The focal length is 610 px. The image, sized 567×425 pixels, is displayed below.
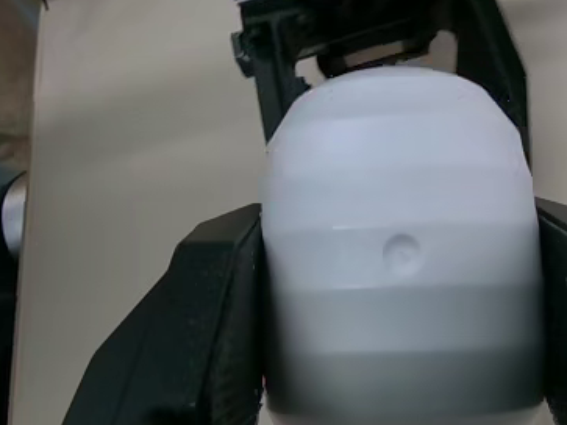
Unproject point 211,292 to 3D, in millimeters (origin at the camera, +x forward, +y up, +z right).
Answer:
(69, -9, -8)

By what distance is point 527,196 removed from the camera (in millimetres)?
82

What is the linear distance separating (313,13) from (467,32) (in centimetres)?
4.0

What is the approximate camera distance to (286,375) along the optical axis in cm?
8.1

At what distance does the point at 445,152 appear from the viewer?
7.9 cm

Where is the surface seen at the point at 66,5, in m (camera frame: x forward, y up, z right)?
(0.292, 0.098, -0.102)

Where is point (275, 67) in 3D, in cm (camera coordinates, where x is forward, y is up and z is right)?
(15.3, 3.6, -0.2)

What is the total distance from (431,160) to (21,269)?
203mm

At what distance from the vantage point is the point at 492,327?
0.074m

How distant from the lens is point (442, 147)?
0.080m

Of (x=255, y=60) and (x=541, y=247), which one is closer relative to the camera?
(x=541, y=247)

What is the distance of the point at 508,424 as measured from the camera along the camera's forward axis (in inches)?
3.02

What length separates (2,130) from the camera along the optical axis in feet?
2.860

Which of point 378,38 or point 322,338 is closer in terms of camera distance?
point 322,338

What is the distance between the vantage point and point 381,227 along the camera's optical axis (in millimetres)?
76

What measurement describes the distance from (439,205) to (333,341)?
0.071 ft

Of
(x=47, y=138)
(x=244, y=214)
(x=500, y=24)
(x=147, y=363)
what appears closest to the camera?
(x=147, y=363)

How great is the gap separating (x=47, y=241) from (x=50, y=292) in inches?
0.83

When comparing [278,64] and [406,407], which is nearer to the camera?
[406,407]

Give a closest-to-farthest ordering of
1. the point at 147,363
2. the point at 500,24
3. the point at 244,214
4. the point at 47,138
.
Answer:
the point at 147,363
the point at 244,214
the point at 500,24
the point at 47,138

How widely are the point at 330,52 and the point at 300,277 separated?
0.346ft

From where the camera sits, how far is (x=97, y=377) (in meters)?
0.066

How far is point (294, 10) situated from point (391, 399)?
10.6cm
